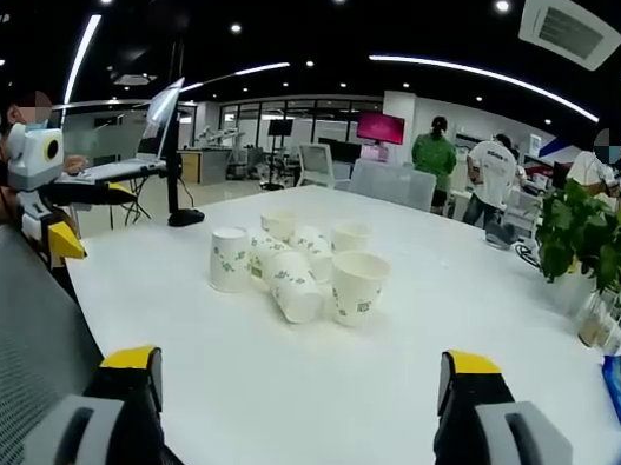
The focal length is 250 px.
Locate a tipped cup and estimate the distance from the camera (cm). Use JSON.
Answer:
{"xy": [296, 290], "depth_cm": 29.3}

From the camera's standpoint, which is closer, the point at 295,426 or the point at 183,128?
the point at 295,426

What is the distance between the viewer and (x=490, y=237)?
75.5cm

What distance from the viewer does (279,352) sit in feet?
0.841

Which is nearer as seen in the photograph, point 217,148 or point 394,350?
point 394,350

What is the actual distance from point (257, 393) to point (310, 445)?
0.242 ft

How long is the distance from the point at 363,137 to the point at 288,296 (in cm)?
300.5

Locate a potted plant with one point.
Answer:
[587,231]

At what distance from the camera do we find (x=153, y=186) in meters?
4.318

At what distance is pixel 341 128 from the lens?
5.483 m

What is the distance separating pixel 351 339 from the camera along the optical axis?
29.0 centimetres

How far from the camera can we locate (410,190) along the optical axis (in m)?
1.158

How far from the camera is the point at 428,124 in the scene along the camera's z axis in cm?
451.4

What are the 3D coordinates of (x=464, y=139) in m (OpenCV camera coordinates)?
(3.235, -1.924, 4.177)

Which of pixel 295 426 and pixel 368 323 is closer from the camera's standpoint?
pixel 295 426

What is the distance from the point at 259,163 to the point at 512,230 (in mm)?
5450

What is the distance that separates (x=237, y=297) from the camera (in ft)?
1.130

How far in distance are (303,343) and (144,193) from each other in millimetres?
4659

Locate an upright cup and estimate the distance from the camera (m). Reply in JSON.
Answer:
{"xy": [359, 286], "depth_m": 0.280}

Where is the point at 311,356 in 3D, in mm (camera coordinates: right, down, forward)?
(3, 141, 257)
